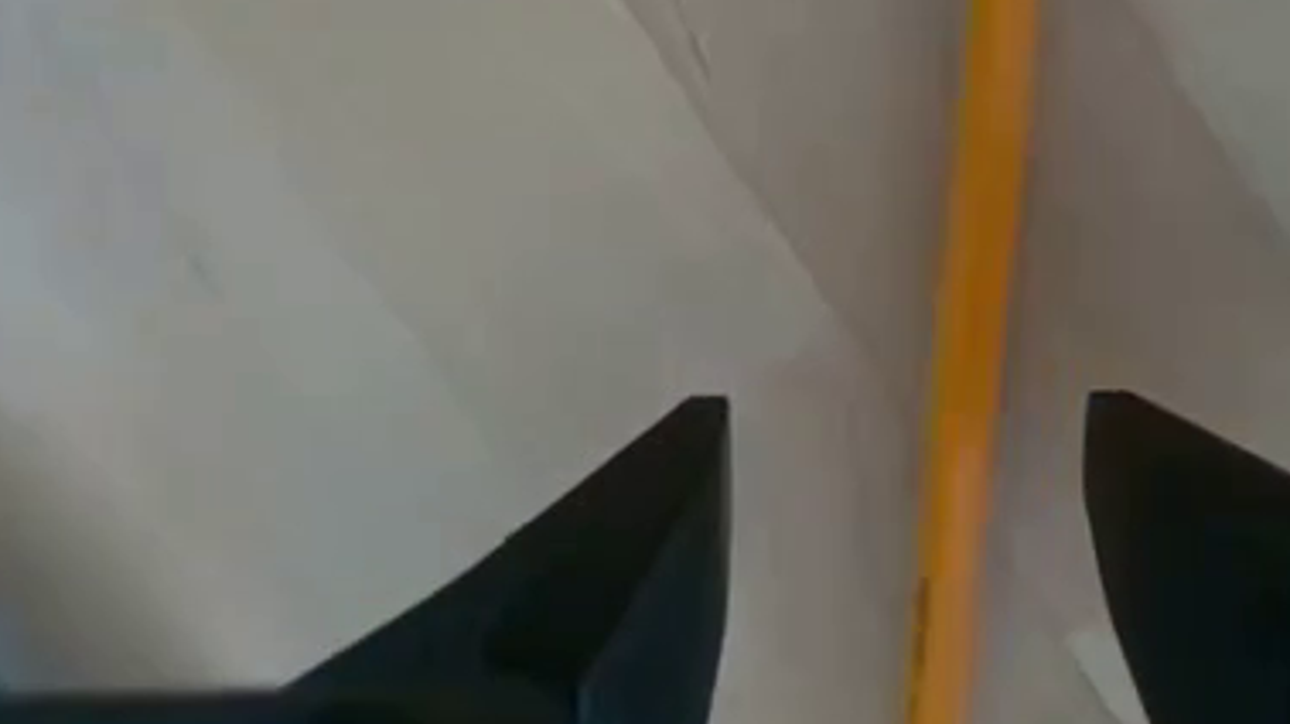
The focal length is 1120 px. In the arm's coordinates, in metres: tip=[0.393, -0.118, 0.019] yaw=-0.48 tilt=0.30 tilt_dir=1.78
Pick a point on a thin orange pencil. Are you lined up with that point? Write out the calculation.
Thin orange pencil: pixel (991, 56)
Going straight down, the gripper lands at: (938, 397)
Error right in the picture ≈ 0.007 m
Error up in the picture ≈ 0.039 m
Picture right, in the arm's axes = (cos(yaw), sin(yaw)) = (cos(-0.48), sin(-0.48)) = (0.887, -0.462)
Picture up, in the arm's axes = (-sin(yaw), cos(yaw)) = (0.462, 0.887)
Move = error right * picture right + error up * picture up = 0.007 * (0.887, -0.462) + 0.039 * (0.462, 0.887) = (0.024, 0.031) m
Target = tip + move = (0.393, -0.118) + (0.024, 0.031) = (0.417, -0.087) m
Length of the move = sqrt(0.024^2 + 0.031^2) = 0.039 m
Lined up (within 0.02 m)? 0.039 >= 0.02, so no
